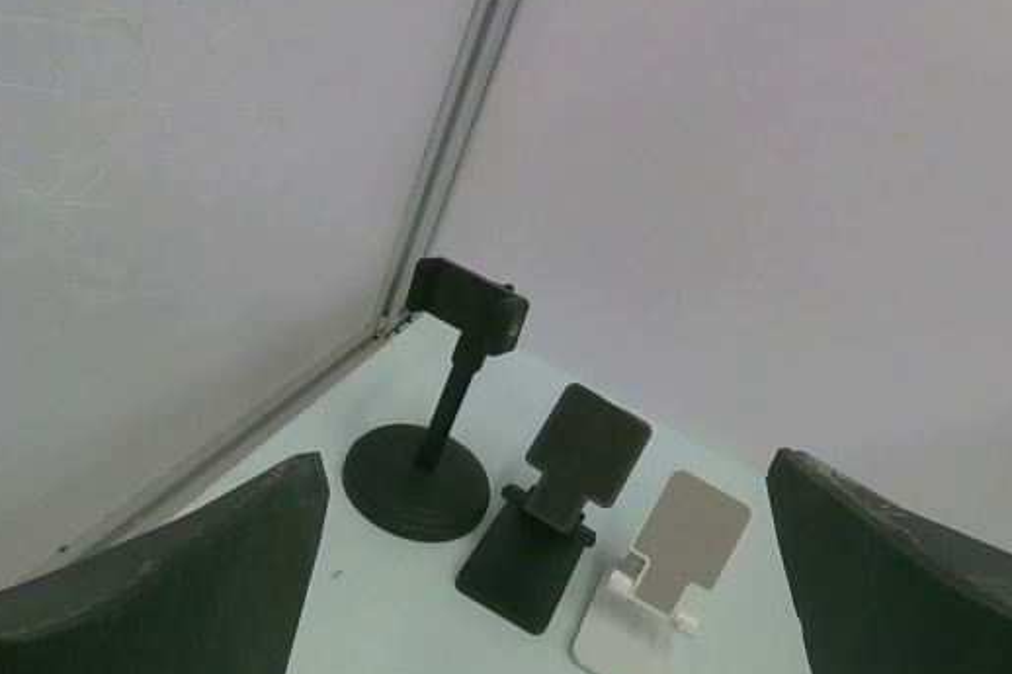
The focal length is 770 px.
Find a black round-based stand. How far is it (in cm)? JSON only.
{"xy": [434, 506], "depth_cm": 54.7}
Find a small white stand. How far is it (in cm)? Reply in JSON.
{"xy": [690, 536], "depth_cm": 51.0}
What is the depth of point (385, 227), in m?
0.697
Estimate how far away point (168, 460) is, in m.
0.522
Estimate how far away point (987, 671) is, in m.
0.073
